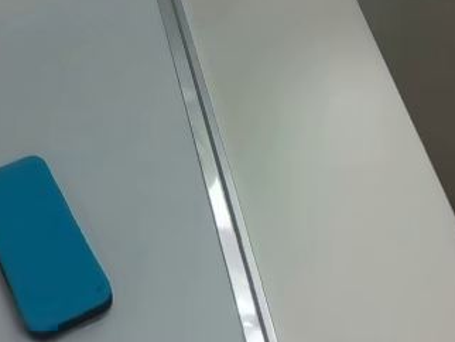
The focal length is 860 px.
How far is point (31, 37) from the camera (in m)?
0.63
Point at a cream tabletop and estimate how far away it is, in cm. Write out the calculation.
Position in the image: (332, 184)
Edge pixels: (250, 237), (438, 181)
Span in the image = √((438 - 250)² + (237 - 181)²) = 196 px
True span ≈ 12.6 cm
Depth = focal length × true span / span in the image = 860 × 12.6 / 196 = 55.3 cm
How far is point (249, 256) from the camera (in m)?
0.52
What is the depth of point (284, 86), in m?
0.60
